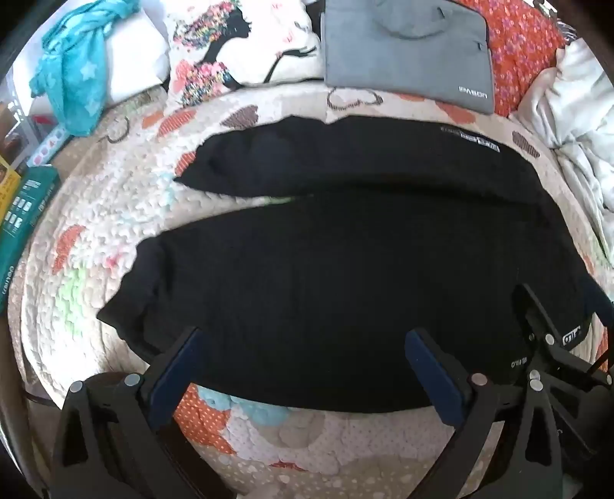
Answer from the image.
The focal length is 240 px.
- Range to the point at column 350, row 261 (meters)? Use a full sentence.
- The distance from the camera to the point at column 350, row 261 comes out to 0.180 m.
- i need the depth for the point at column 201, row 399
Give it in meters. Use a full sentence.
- The picture puts the point at column 201, row 399 at a depth of 0.146 m.
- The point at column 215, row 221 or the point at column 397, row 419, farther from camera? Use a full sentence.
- In this photo, of the point at column 215, row 221 and the point at column 397, row 419, the more distant one is the point at column 215, row 221.
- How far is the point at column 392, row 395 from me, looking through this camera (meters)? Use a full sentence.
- The camera sees the point at column 392, row 395 at a depth of 0.129 m.
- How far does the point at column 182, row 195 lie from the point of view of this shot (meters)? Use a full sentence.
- The camera sees the point at column 182, row 195 at a depth of 0.255 m.
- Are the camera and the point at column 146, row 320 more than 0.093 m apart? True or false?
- true
